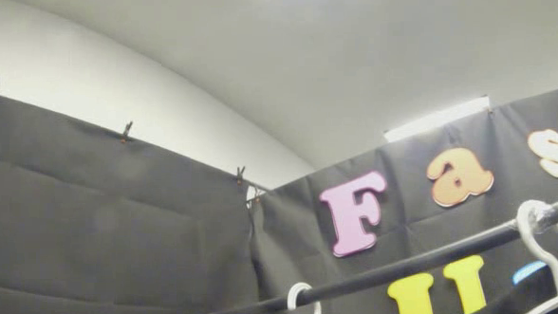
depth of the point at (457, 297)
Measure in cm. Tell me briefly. From the lens, the point at (457, 297) is about 72 centimetres away.
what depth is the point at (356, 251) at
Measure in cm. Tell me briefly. The point at (356, 251) sits 103 centimetres from the camera.
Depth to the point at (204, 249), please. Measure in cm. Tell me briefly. In camera coordinates, the point at (204, 249) has a depth of 107 centimetres.
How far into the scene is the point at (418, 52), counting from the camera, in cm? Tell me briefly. The camera sees the point at (418, 52) at a depth of 219 centimetres.
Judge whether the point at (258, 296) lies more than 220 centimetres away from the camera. No
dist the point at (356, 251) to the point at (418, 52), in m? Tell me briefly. Measured in 3D, the distance from the point at (356, 251) to the point at (418, 52) is 2.01 metres.
